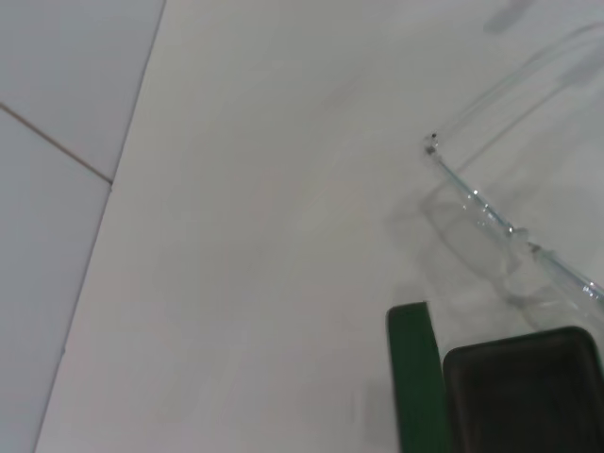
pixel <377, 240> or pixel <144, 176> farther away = pixel <144, 176>
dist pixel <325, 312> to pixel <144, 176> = 22.2 cm
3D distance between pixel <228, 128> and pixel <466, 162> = 19.6 cm
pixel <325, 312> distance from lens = 32.7 cm
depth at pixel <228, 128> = 44.7 cm
